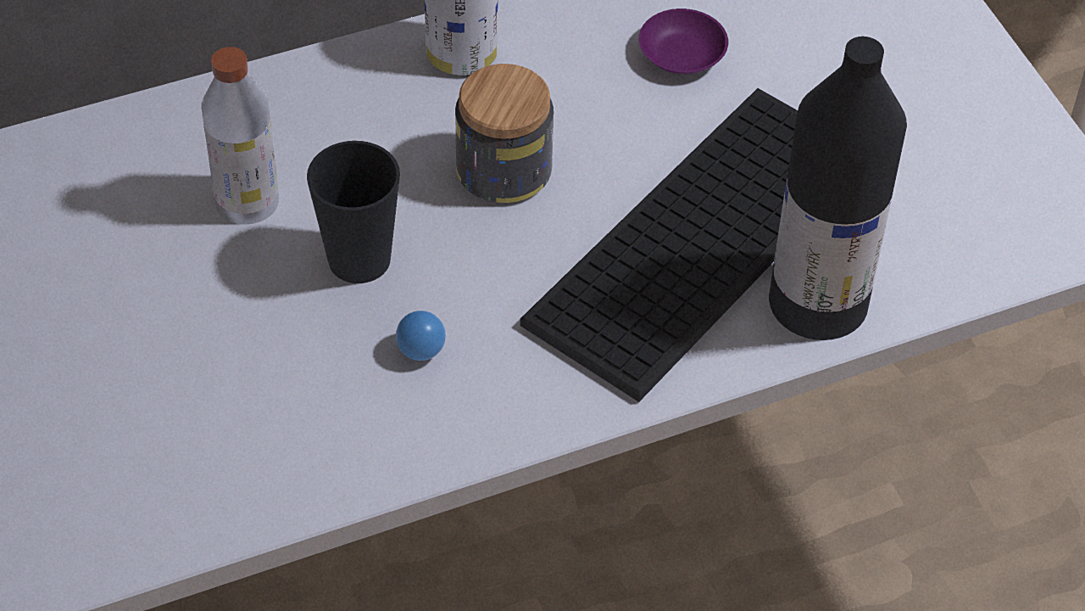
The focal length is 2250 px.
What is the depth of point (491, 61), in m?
2.143
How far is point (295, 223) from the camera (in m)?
2.025
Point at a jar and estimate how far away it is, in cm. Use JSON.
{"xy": [503, 133], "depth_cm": 197.1}
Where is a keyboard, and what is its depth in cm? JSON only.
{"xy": [676, 255], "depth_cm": 199.3}
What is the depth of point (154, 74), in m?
2.338
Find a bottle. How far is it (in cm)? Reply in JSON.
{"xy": [239, 141], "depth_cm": 193.8}
